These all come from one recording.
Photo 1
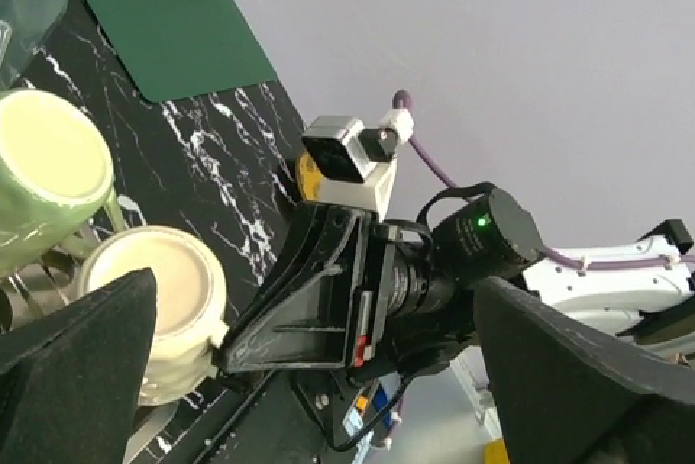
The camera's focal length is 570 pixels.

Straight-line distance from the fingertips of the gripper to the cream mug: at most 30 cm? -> Yep.
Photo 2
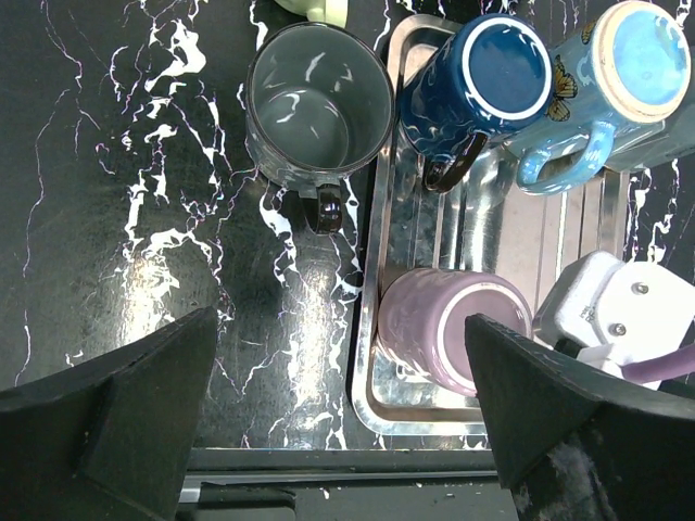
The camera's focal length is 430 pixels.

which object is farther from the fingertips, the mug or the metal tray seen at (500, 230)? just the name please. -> metal tray
